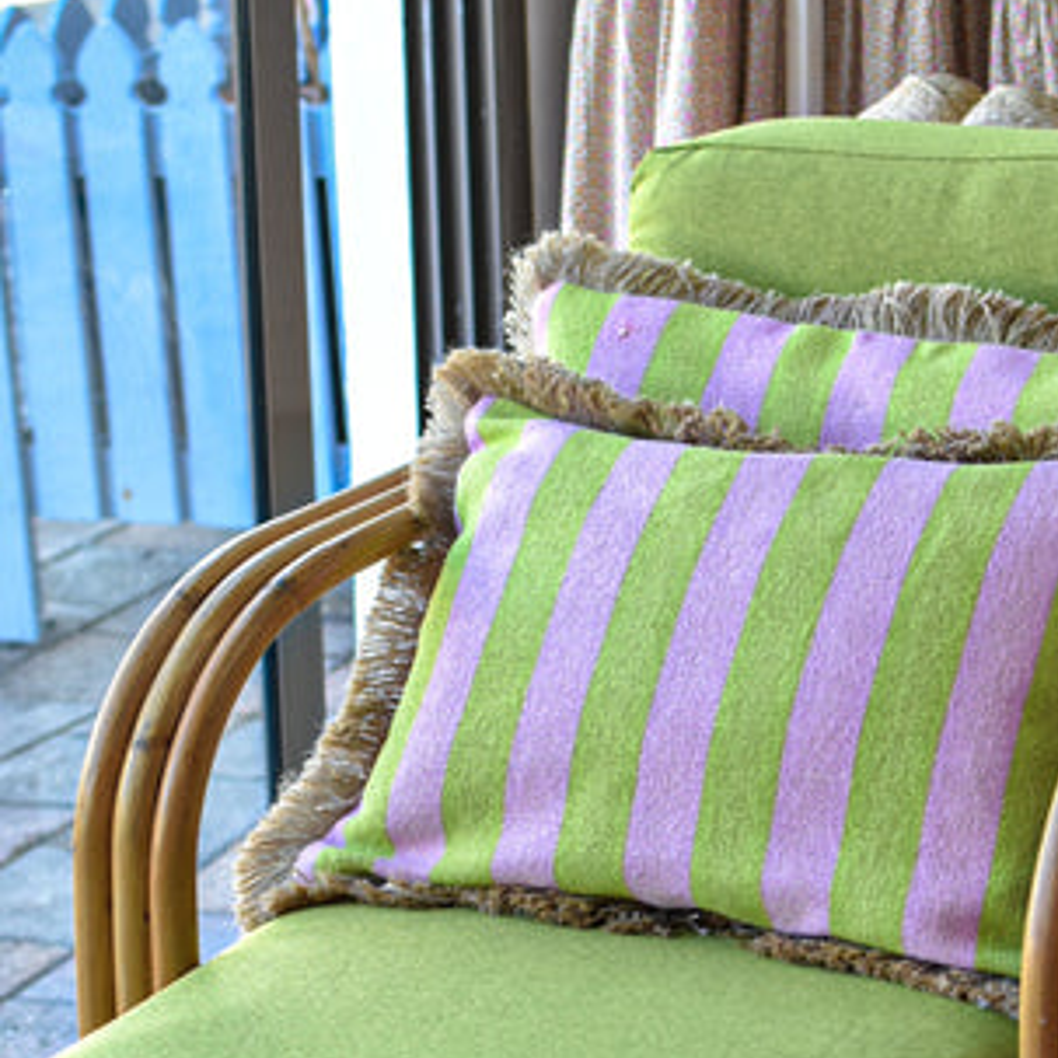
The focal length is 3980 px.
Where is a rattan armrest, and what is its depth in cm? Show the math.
Location: (193, 724)
Edges: (82, 1031), (396, 473)
Apparent span = √((396 − 82)² + (1031 − 473)²) = 640 px
Real span ≈ 35.0 cm
Distance = focal length × real span / apparent span = 3980 × 35.0 / 640 = 217.7 cm
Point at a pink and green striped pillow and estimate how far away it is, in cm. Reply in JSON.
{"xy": [745, 672], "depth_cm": 213.0}
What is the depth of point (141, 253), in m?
3.224
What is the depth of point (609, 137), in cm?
304.3
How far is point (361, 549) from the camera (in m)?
2.278
